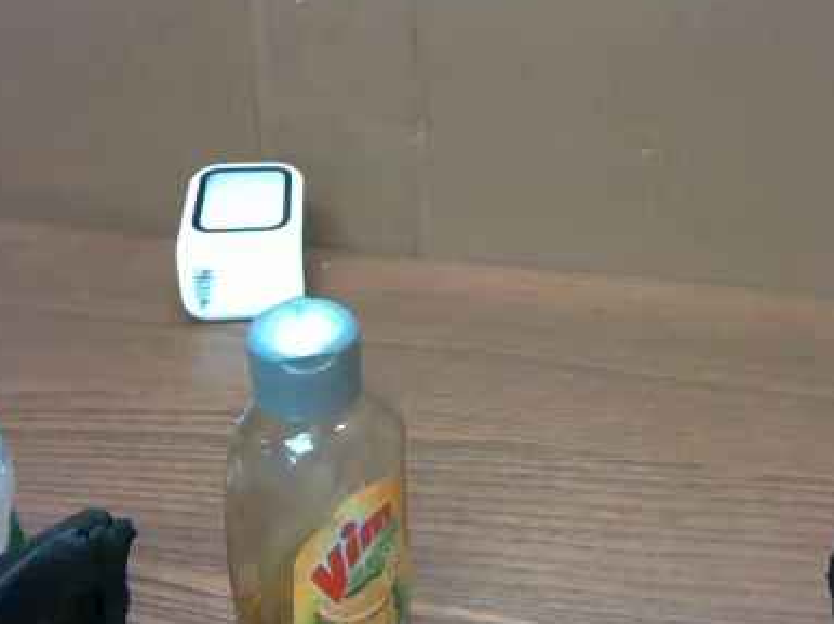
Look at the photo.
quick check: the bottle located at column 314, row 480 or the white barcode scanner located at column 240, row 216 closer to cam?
bottle

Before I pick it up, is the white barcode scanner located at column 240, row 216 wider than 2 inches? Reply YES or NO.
YES

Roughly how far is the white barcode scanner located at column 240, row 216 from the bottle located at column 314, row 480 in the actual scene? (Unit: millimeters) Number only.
383

